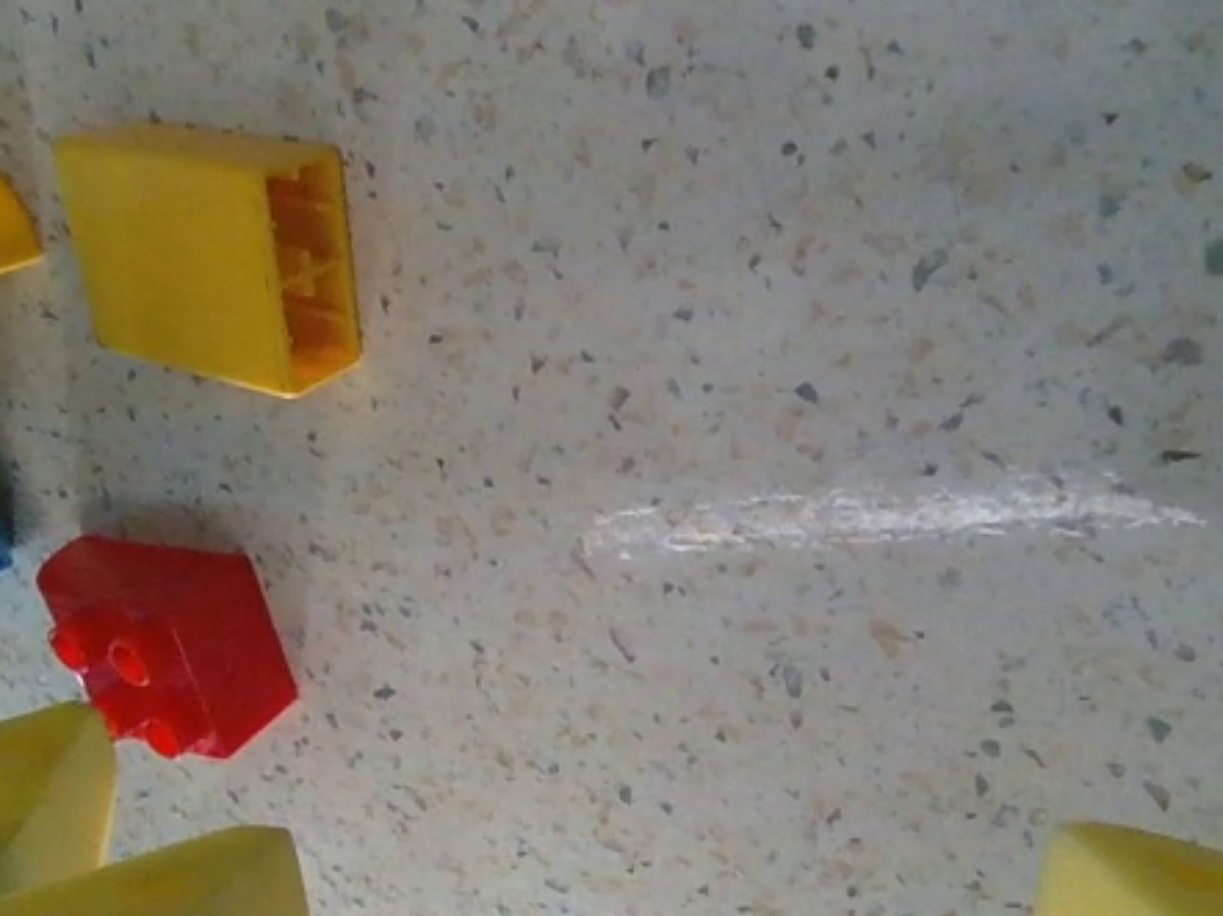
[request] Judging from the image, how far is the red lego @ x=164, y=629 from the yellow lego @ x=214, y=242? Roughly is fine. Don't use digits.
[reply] Seven centimetres.
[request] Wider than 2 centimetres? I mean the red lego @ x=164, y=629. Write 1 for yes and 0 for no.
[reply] 1
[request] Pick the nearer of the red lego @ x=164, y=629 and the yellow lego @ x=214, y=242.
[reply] The yellow lego.
